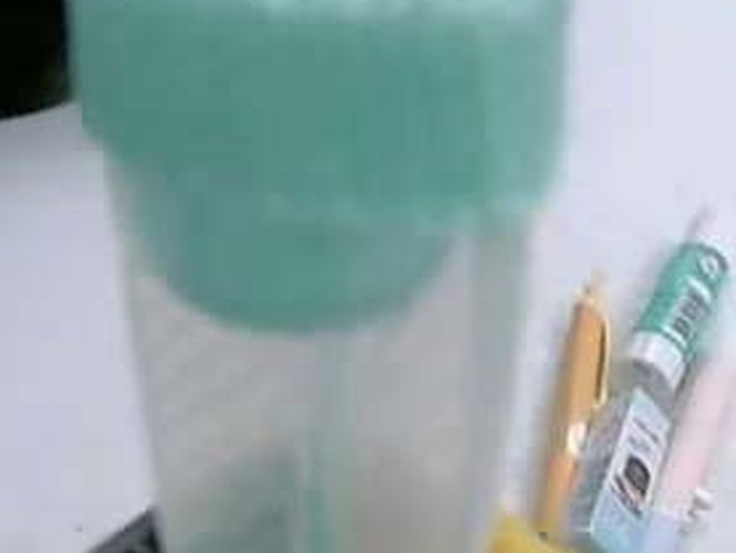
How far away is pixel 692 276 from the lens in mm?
391

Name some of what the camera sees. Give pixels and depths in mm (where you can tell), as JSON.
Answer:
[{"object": "pale pink pen", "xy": [697, 459], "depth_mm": 347}, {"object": "pouch", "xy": [329, 265]}, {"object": "teal-and-white pen", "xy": [668, 369], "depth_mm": 367}, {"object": "orange pen", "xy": [570, 398], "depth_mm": 360}]

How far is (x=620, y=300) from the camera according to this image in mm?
394

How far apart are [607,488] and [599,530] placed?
1.4 cm

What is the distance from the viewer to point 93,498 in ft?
1.168

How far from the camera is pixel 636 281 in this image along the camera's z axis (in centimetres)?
40.0

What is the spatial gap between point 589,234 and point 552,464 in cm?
10.6

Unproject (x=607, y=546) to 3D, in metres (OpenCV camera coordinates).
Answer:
(0.063, 0.071, 0.317)

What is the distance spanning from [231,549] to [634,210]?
0.362 metres

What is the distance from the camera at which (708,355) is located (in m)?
0.378

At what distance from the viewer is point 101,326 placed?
0.412m

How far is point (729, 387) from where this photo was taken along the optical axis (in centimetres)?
36.8

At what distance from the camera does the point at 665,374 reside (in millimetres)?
365

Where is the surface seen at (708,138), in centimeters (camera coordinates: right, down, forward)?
(13.1, -5.3, 45.8)

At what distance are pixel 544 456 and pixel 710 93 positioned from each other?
0.199 meters
